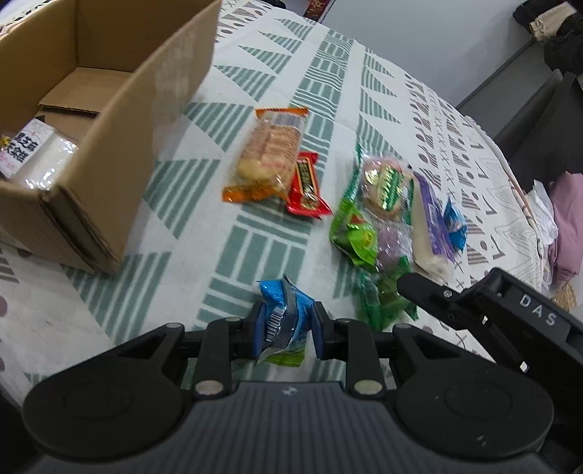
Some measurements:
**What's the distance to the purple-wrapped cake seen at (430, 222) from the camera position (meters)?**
0.224m

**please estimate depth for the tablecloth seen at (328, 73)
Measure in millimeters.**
324mm

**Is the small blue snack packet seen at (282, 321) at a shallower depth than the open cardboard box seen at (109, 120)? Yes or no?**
no

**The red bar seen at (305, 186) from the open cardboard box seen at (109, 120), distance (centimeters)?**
14.7cm

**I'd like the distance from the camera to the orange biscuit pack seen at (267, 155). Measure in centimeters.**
18.3cm

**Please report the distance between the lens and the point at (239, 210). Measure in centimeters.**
18.5cm

